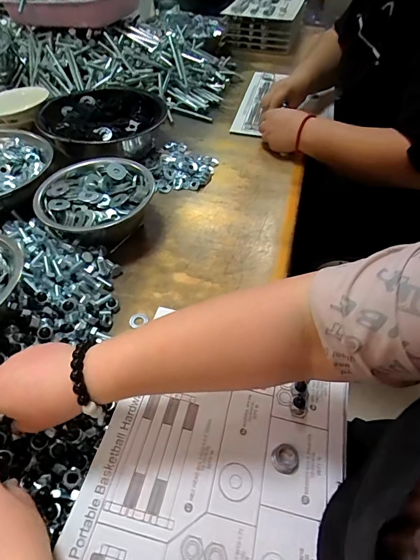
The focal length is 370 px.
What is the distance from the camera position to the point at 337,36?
0.957 m

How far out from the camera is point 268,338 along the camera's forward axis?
0.901 ft

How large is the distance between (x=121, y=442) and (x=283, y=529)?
0.160 meters

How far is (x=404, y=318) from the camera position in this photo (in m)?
0.228

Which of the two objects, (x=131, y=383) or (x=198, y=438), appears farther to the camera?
(x=198, y=438)

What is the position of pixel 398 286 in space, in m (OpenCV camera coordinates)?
(0.119, 0.004, 0.233)

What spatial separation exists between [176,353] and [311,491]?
0.604 ft

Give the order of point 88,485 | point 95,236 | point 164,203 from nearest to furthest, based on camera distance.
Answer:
point 88,485 < point 95,236 < point 164,203

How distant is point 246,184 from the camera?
2.276ft

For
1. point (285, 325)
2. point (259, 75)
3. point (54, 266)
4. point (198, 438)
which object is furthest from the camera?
point (259, 75)

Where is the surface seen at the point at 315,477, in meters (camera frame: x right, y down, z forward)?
(0.096, 0.181, 0.339)

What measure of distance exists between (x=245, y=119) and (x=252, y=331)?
0.723 m

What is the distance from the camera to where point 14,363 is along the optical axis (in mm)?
322

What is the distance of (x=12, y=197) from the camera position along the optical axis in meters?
0.579

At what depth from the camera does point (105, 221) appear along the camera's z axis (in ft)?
1.685

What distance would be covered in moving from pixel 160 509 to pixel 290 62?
50.65 inches

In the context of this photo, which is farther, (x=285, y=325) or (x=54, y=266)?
(x=54, y=266)

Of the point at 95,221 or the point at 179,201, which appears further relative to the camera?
the point at 179,201

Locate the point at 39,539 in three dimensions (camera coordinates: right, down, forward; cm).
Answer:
(-11.9, 18.2, 25.9)

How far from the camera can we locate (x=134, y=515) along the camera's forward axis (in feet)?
1.018

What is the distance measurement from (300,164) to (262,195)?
13.1 cm

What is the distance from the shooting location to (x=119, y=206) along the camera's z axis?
1.770 ft

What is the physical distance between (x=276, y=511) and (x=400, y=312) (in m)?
0.211
